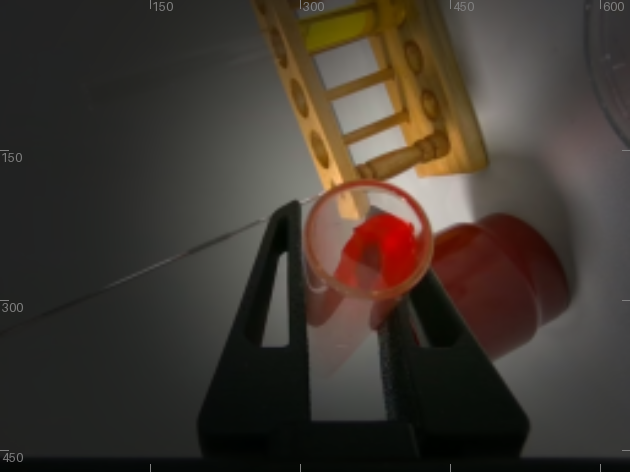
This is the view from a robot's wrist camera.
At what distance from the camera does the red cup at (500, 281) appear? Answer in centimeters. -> 21.9 cm
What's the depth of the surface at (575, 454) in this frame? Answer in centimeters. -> 29.7 cm
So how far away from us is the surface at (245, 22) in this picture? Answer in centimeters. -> 41.4 cm
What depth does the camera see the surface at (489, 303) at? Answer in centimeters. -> 21.6 cm
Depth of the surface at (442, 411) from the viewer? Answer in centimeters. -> 7.0 cm
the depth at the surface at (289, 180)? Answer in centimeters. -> 44.2 cm
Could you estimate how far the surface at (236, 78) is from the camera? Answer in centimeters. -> 41.7 cm
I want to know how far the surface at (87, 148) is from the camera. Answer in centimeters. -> 39.0 cm
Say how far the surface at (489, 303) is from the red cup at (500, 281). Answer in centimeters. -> 1.3 cm
